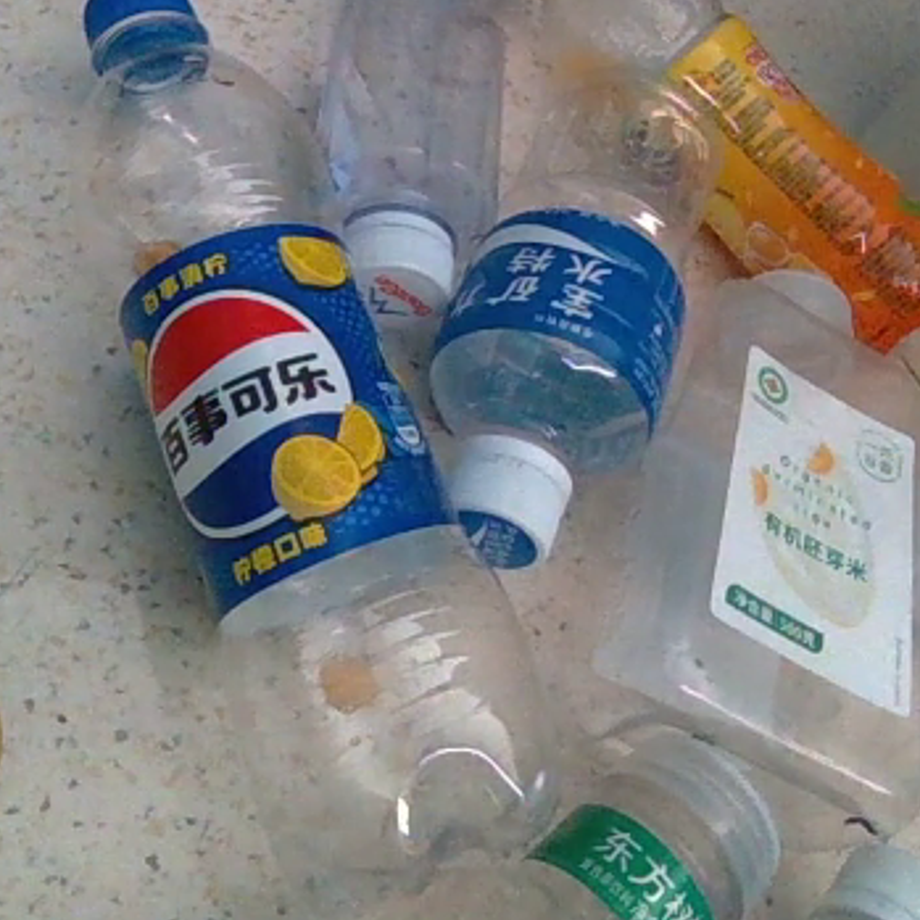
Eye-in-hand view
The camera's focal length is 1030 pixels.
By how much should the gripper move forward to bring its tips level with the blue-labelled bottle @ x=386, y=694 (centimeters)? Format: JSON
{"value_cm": 7.6}

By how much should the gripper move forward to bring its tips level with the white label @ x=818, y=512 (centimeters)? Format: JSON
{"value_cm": 15.4}

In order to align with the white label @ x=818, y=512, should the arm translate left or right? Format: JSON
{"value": "right"}

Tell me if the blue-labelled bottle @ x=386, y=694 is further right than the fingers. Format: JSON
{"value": false}

